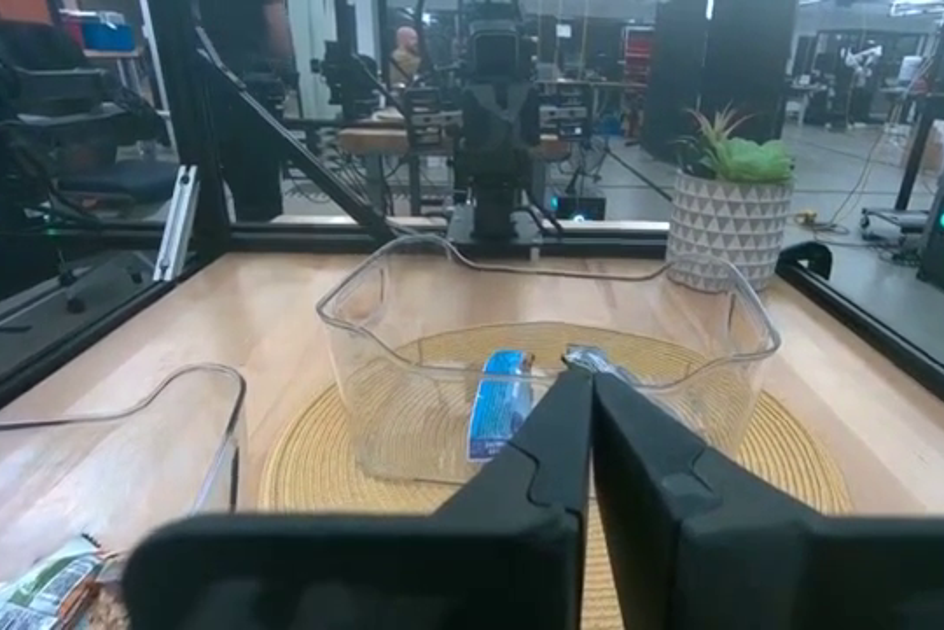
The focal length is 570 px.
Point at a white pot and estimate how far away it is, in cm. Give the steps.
Location: (729, 219)
Edges: (671, 228), (782, 241)
Span in the image = √((782 - 671)² + (241 - 228)²) = 112 px
True span ≈ 12.4 cm
Depth = focal length · true span / span in the image = 570 · 12.4 / 112 = 63.1 cm
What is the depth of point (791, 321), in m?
0.585
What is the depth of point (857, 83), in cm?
447.3
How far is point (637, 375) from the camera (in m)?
0.465
